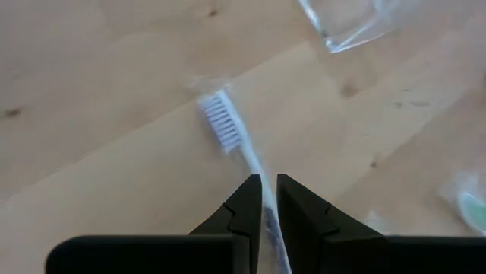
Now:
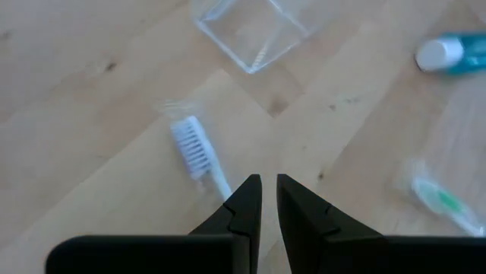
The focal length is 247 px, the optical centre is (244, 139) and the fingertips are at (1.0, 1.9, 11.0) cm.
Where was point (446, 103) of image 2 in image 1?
out of view
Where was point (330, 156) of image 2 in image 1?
[386, 149]
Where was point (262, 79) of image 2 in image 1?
[342, 61]
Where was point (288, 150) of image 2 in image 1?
[348, 134]
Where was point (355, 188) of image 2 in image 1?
[401, 185]
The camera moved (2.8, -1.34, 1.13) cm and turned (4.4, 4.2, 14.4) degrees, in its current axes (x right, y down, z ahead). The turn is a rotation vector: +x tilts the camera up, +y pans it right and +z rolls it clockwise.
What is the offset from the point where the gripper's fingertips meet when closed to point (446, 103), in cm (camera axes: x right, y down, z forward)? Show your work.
Match in image 1: out of view, so can't triangulate
Estimated depth ≈ 20.4 cm
Right of the camera ≈ 16.9 cm
Down from the camera ≈ -3.0 cm
Offset = (right, down, depth) − fingertips = (16.9, -3.0, 20.4) − (1.0, 1.9, 11.0) = (15.9, -4.9, 9.4) cm
If I closed now, would that point be between the fingertips? no
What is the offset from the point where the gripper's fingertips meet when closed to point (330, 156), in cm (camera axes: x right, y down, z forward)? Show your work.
Match in image 1: (386, 149)
Lens distortion: small
With the camera's turn undone = (386, 149) rotated by (-4.4, -4.2, -14.4) degrees = (364, 135)
Disparity in x = 364 − 330 = 34 px
Pixels from centre = 364 − 244 = 120 px
Depth = (focal length × move right − pixels from centre × move ahead) ÷ disparity = (247 × 2.8 − 120 × 1.13) ÷ 34 = (691.6 − 135.6) ÷ 34 = 556 ÷ 34 = 16.4 cm
Right of the camera = (x − centre x) × depth ÷ focal length = (330 − 244) × 16.4 ÷ 247 = 5.7 cm
Down from the camera = (y − centre y) × depth ÷ focal length = (156 − 139) × 16.4 ÷ 247 = 1.1 cm
Offset = (right, down, depth) − fingertips = (5.7, 1.1, 16.4) − (1.0, 1.9, 11.0) = (4.7, -0.8, 5.4) cm
If I closed now, would that point be between the fingertips? no
